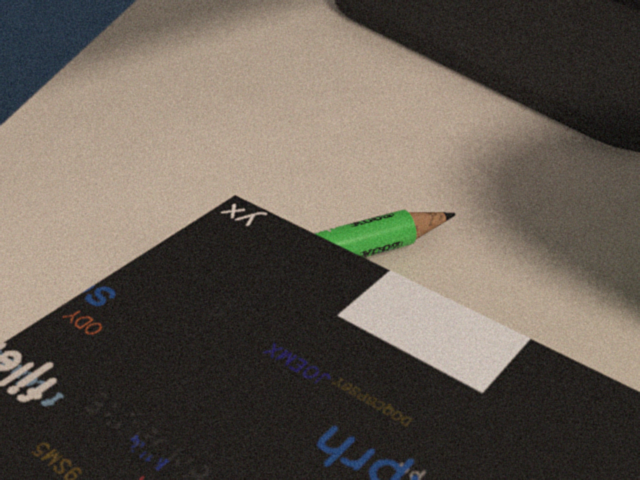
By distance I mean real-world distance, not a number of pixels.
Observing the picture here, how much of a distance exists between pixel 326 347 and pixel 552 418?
4.2 centimetres

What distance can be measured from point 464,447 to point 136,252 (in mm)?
124

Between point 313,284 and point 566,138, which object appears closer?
point 313,284

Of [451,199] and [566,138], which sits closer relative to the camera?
[451,199]

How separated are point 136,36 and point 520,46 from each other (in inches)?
5.79

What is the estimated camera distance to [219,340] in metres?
0.17

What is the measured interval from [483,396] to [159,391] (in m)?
0.06

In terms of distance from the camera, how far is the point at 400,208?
26.3cm

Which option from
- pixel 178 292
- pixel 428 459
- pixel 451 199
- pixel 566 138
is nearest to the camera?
pixel 428 459

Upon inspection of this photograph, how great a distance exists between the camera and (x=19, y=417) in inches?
6.00

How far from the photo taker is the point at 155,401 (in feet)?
0.51

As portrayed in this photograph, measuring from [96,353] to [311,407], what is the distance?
0.04 meters

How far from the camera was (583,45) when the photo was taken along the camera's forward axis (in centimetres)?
33.1

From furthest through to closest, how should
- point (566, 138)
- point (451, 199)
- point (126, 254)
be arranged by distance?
point (566, 138) → point (451, 199) → point (126, 254)

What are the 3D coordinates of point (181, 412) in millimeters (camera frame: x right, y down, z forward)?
(-24, 29, 154)

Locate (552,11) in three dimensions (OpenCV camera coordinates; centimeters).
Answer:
(9.1, -9.0, 35.6)

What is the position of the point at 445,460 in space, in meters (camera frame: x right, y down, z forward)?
(0.020, 0.036, 0.147)

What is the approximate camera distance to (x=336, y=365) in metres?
0.16

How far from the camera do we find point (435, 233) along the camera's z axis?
25.4 centimetres

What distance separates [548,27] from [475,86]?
44mm

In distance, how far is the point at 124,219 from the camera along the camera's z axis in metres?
0.26

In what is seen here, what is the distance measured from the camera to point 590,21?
349 millimetres
